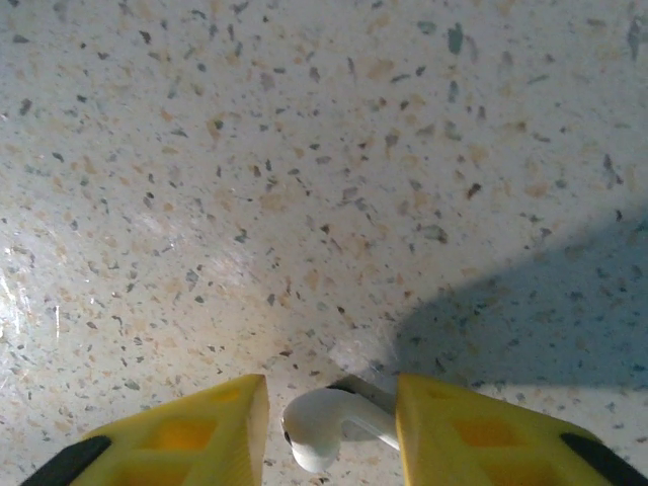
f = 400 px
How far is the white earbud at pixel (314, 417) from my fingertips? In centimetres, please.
roughly 0.7 centimeters
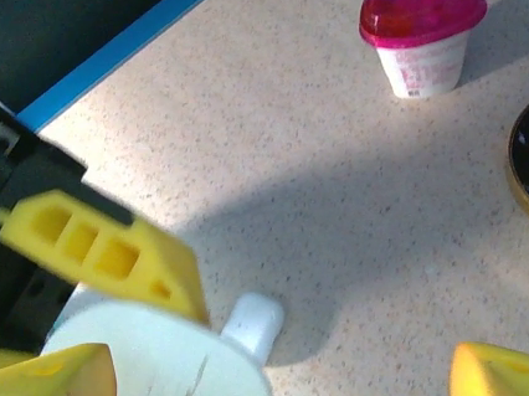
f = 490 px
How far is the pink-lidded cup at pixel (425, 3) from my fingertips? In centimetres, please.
roughly 35.8 centimeters
